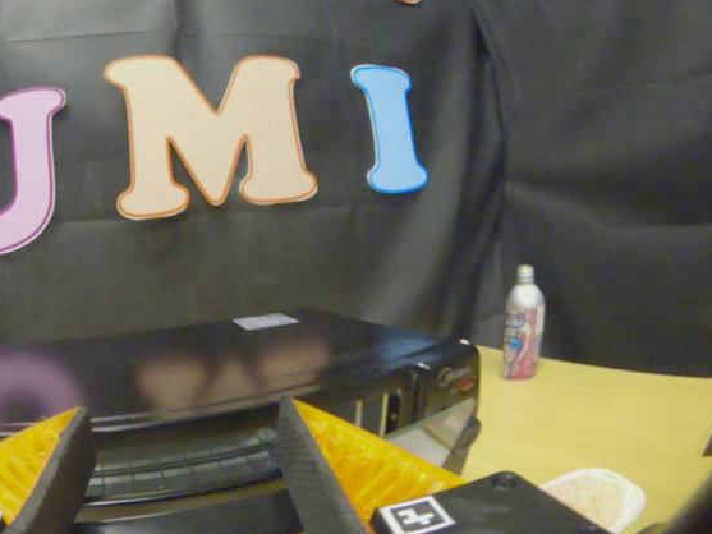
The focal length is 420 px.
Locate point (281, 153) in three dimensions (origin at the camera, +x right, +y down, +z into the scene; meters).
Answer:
(-0.119, -0.221, 0.686)

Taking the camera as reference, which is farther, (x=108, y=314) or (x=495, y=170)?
(x=495, y=170)

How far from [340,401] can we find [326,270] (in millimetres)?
562

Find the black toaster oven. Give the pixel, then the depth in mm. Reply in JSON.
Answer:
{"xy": [187, 386], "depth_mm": 196}

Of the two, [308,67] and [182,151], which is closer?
[182,151]

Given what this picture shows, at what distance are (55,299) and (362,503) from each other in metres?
0.61

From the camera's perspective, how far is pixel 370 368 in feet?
0.72

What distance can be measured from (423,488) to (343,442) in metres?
0.04

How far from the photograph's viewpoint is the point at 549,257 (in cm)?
97.6

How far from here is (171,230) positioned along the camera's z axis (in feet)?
1.96

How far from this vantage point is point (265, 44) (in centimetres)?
66.4

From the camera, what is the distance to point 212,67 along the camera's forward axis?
613 mm

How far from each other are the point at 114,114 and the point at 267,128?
0.853ft

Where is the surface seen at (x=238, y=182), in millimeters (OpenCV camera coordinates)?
(-187, -160, 649)

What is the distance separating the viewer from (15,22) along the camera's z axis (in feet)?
1.37

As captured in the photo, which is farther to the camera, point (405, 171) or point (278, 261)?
point (405, 171)

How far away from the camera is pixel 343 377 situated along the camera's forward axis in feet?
0.69

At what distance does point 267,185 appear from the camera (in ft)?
2.22
